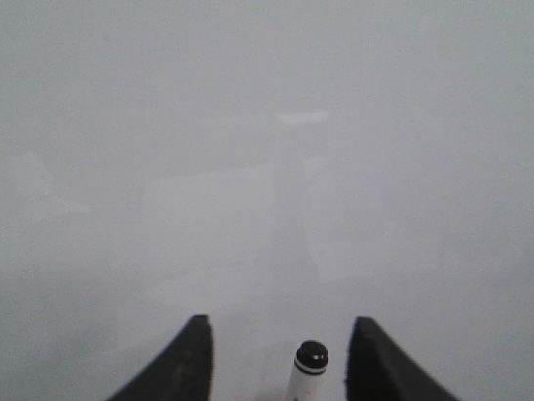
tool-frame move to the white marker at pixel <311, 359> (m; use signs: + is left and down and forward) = [-0.014, 0.060, 0.075]
